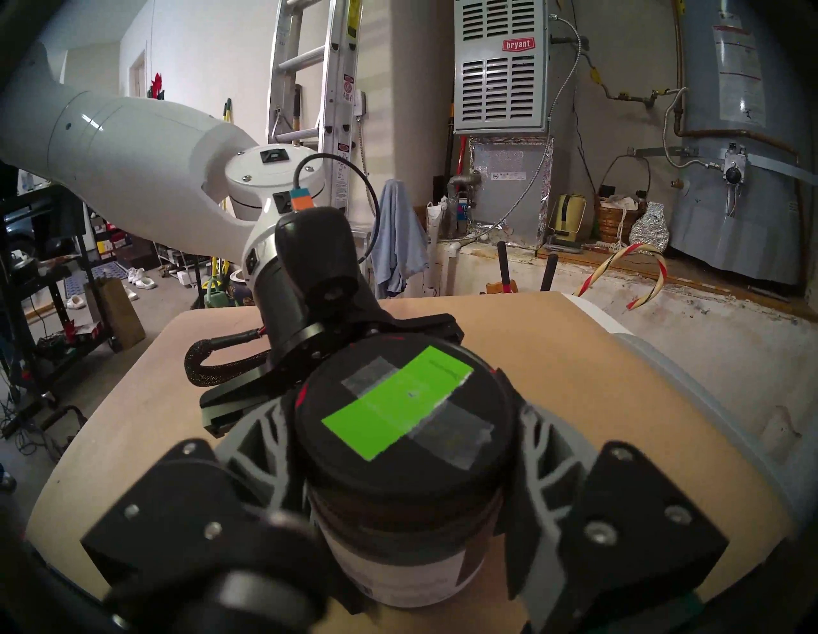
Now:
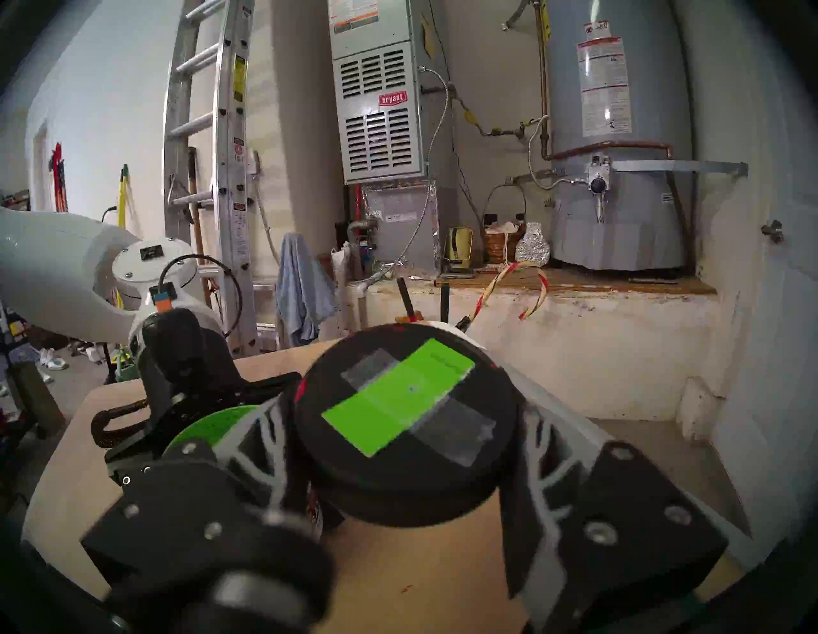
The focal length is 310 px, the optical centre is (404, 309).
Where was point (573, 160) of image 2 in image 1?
[706, 142]
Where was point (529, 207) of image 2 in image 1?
[652, 185]
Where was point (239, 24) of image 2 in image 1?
out of view
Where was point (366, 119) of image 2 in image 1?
[486, 64]
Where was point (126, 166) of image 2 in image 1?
[229, 101]
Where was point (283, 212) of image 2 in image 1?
[384, 158]
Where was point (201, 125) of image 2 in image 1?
[311, 60]
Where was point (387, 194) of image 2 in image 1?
[497, 149]
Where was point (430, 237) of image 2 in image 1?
[538, 202]
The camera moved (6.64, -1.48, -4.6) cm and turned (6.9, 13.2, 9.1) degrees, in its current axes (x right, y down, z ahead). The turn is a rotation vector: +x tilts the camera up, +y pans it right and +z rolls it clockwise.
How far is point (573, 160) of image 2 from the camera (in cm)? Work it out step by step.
Same point in image 1: (706, 142)
Lens distortion: too large to triangulate
Depth by eye ≈ 118.5 cm
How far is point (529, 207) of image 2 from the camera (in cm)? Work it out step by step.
Same point in image 1: (652, 185)
Lens distortion: too large to triangulate
Depth by eye ≈ 153.3 cm
